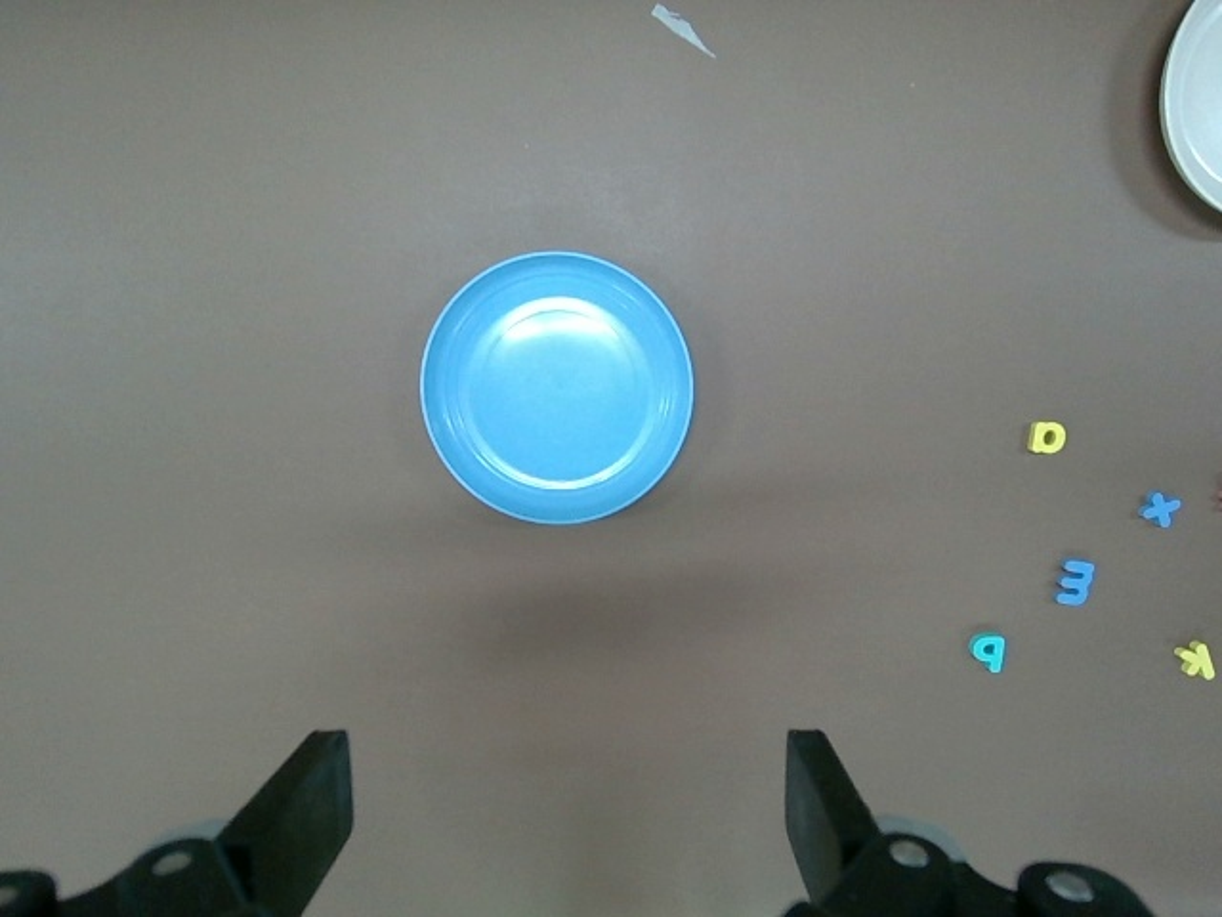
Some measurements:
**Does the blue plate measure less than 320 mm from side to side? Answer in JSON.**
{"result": true}

